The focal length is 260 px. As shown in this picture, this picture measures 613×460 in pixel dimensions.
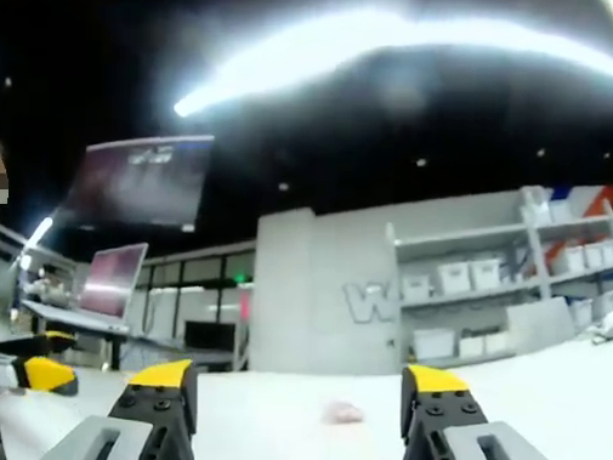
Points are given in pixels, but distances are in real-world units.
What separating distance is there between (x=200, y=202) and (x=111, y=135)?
2.795m

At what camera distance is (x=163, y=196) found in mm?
683

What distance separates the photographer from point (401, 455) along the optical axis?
0.192 m

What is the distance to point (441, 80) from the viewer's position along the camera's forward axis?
72.55 inches

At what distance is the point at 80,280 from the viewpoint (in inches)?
139.80

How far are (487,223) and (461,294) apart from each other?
4.615 ft

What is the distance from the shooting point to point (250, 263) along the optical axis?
13.385ft

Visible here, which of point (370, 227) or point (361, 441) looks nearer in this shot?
point (361, 441)

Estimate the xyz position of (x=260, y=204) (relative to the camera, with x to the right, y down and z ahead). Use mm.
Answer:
(-624, -351, 3486)

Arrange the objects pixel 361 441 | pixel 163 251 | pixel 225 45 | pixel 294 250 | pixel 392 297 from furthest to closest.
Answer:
pixel 163 251, pixel 294 250, pixel 392 297, pixel 225 45, pixel 361 441

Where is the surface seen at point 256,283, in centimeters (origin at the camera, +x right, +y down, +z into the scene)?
(-60.6, 65.2, 307.7)

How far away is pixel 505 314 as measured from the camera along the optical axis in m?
2.119

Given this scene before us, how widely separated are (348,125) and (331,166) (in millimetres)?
591

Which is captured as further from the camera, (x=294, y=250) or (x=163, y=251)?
(x=163, y=251)

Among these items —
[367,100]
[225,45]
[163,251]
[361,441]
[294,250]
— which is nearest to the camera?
[361,441]

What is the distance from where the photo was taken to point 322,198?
11.021 ft

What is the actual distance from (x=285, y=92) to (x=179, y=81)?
103.3 centimetres

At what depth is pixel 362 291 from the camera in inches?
111.21

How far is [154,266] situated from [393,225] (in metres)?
4.673

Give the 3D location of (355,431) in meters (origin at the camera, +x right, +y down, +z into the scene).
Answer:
(0.079, 0.297, 0.295)

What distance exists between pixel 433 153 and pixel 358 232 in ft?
4.400

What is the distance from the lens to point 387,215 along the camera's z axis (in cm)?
316.9

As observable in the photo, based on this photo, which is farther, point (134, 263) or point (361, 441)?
point (134, 263)
